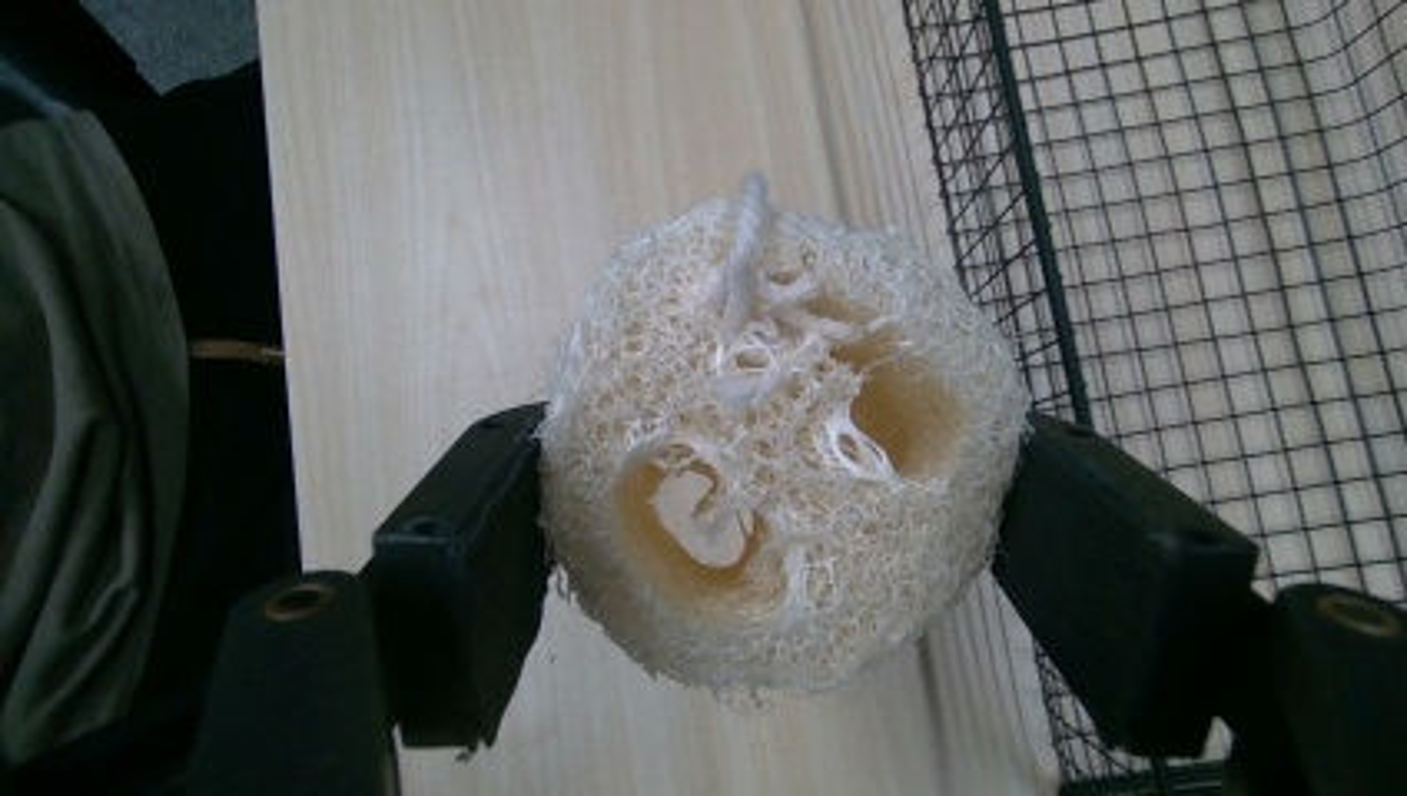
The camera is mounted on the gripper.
**The pale loofah sponge at [784, 422] to the basket at [1169, 137], how far? Give it in inches.**
10.0

**Which lies at a shorter distance from the camera: the basket at [1169, 137] or the pale loofah sponge at [784, 422]?**
pale loofah sponge

**Does the pale loofah sponge at [784, 422] measure less than 1 inch from side to side? Write 1 for yes and 0 for no.**
0

